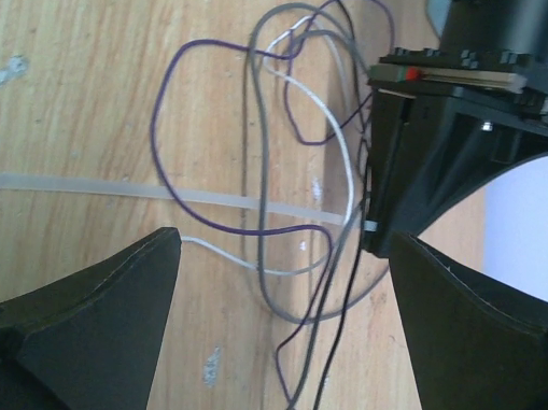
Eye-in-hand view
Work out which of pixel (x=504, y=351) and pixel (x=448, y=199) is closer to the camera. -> pixel (x=504, y=351)
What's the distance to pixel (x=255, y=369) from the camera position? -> 9 inches
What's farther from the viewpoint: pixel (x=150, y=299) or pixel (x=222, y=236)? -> pixel (x=222, y=236)
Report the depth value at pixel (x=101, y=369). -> 4 inches
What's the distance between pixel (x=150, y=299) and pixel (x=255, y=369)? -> 5 inches
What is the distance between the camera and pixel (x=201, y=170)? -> 7 inches
